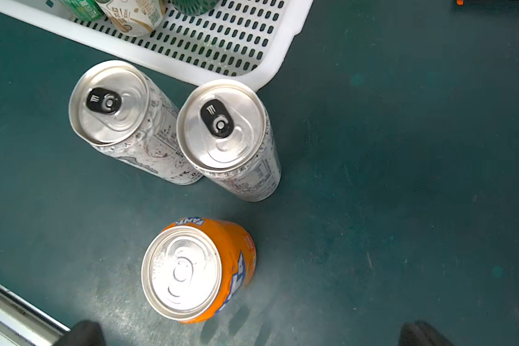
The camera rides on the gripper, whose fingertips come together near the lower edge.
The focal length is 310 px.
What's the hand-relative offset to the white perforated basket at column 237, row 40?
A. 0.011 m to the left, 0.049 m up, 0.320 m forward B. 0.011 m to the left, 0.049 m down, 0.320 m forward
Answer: A
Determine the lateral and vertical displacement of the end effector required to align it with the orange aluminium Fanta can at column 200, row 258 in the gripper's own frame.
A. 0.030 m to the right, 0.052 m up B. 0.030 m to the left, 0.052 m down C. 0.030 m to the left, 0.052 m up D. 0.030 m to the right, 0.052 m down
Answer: B
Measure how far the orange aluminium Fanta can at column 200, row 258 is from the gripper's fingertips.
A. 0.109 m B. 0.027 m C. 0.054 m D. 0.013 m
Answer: A
